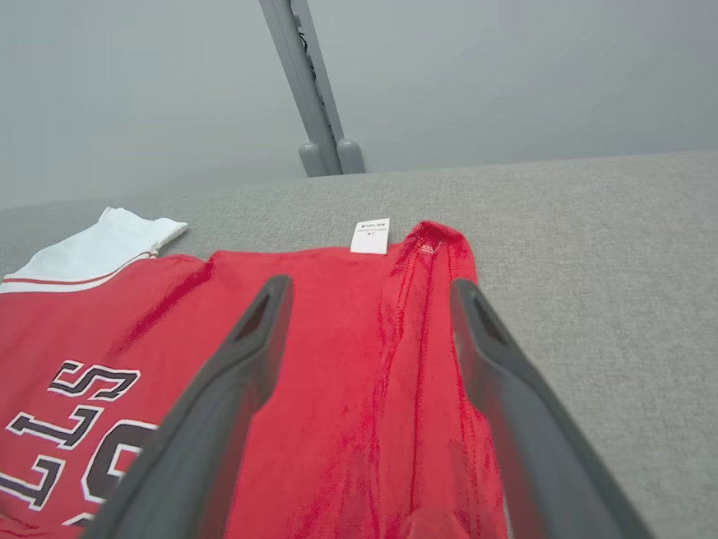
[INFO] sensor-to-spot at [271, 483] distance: 19.2 cm.
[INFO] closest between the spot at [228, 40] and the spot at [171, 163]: The spot at [228, 40].
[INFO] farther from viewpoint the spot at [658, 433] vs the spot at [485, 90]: The spot at [485, 90].
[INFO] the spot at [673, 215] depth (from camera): 26.0 cm.
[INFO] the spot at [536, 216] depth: 28.7 cm.
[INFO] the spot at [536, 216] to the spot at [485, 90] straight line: 35.5 cm.
